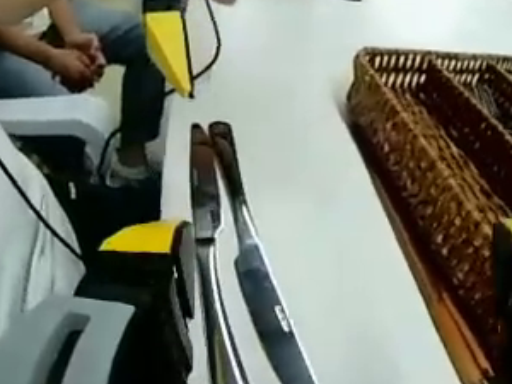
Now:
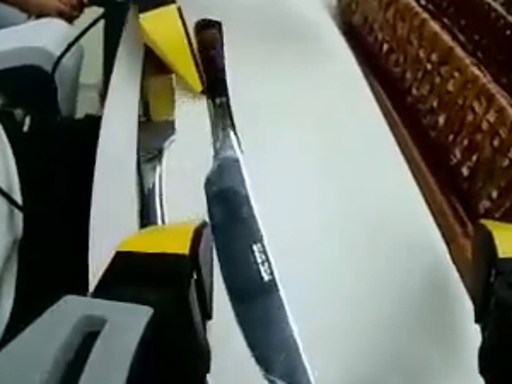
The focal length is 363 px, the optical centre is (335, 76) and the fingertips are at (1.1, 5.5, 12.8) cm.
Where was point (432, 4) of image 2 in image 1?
[430, 98]
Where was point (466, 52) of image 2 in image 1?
[452, 154]
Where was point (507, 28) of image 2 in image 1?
[489, 129]
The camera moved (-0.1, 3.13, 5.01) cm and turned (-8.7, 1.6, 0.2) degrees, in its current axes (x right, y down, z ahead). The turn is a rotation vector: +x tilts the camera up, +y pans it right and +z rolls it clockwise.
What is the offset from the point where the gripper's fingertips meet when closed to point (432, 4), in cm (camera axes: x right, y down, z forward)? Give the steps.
In image 1: (430, 98)
Lens distortion: too large to triangulate
Depth by eye ≈ 30.4 cm
Right of the camera ≈ 8.5 cm
Down from the camera ≈ -6.3 cm
From the fingertips = (right, down, depth) − fingertips = (8.5, -6.3, 30.4) − (1.1, 5.5, 12.8) = (7.4, -11.8, 17.6) cm
Between the fingers? no
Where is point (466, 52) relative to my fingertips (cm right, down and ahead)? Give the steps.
In image 1: (452, 154)
Lens distortion: too large to triangulate
Depth by eye ≈ 26.0 cm
Right of the camera ≈ 9.9 cm
Down from the camera ≈ -1.8 cm
From the fingertips = (right, down, depth) − fingertips = (9.9, -1.8, 26.0) − (1.1, 5.5, 12.8) = (8.8, -7.3, 13.2) cm
Between the fingers? no
